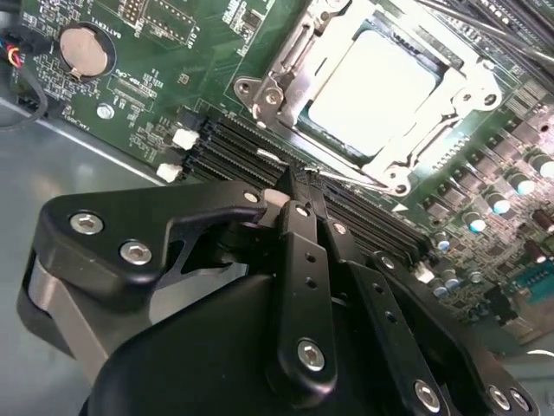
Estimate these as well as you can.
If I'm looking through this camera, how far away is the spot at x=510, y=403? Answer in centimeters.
7.8 cm from the camera.

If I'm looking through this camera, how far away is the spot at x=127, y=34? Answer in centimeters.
14.6 cm from the camera.

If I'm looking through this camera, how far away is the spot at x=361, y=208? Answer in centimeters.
18.5 cm from the camera.

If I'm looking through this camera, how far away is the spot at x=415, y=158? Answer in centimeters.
16.4 cm from the camera.

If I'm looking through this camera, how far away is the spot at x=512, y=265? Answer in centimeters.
20.3 cm from the camera.

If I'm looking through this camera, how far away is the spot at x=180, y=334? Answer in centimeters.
6.2 cm from the camera.

